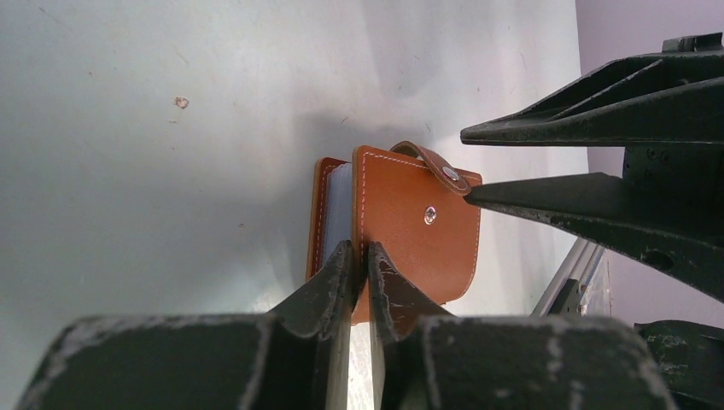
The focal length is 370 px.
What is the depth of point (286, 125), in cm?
15.0
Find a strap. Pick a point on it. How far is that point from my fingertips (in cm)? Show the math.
Where the fingertips would meet: pixel (359, 250), depth ≈ 14.9 cm
Strap: pixel (461, 185), depth ≈ 17.0 cm
Ahead = object depth − fingertip depth = 17.0 − 14.9 = 2.1 cm
Right of the fingertips ≈ 4.7 cm
Down from the fingertips ≈ -2.7 cm
Total distance = √(ahead² + right² + down²) = √(2.1² + 4.7² + (-2.7)²) = 5.8 cm
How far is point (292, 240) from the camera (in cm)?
15.3
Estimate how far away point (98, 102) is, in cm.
10.4
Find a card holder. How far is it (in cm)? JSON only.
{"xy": [413, 213], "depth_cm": 16.6}
